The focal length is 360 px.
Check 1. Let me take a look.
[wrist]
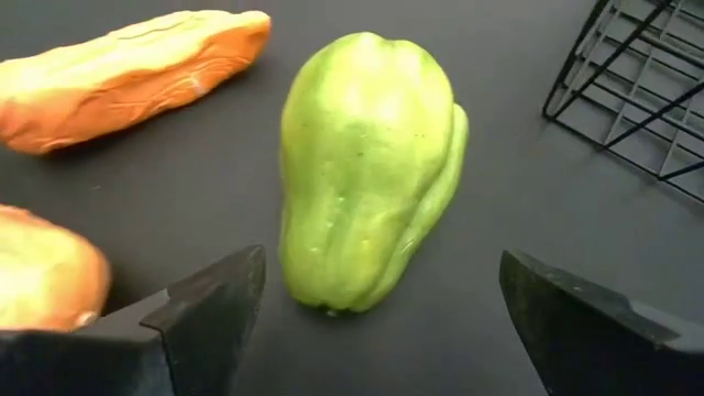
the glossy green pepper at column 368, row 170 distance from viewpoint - 111 millimetres
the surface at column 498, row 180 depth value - 169 millimetres
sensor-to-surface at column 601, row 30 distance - 212 millimetres
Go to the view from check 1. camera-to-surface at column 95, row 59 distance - 149 millimetres
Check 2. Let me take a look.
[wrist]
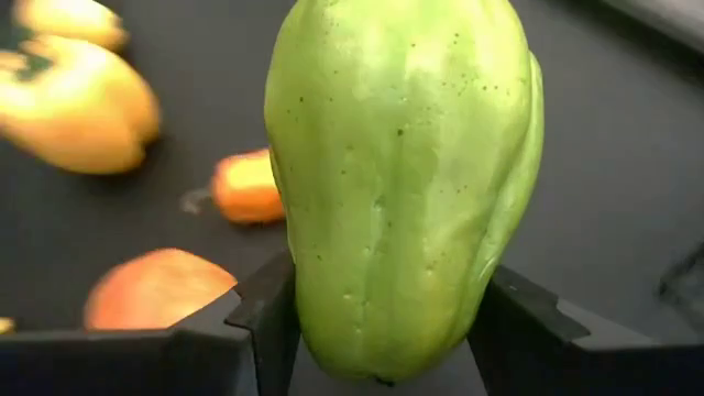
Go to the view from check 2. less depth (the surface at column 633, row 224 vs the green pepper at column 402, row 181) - The green pepper at column 402, row 181
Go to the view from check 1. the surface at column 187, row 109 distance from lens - 177 millimetres
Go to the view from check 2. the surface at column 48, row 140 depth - 198 millimetres
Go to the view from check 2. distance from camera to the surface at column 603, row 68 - 272 millimetres
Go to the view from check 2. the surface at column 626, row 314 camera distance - 189 millimetres
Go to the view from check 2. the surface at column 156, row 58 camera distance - 310 millimetres
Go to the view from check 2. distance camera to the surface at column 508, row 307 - 75 millimetres
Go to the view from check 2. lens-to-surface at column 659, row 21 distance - 269 millimetres
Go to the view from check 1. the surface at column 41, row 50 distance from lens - 187 millimetres
